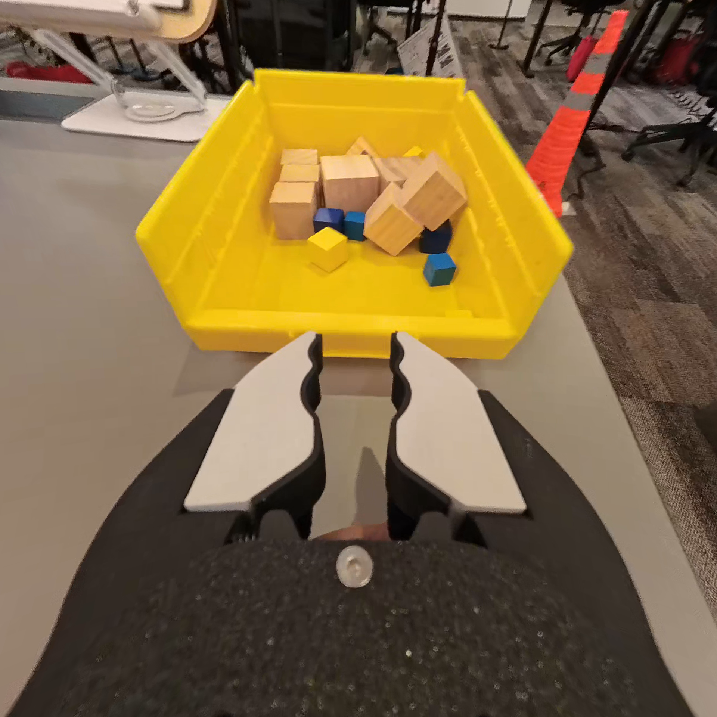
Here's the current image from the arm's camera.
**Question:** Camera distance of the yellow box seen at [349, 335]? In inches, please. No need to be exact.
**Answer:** approx. 7 inches

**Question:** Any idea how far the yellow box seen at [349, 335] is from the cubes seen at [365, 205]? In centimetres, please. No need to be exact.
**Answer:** approx. 19 centimetres

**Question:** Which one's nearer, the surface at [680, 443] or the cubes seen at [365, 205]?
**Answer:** the cubes seen at [365, 205]

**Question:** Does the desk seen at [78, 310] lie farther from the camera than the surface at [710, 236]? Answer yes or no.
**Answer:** no

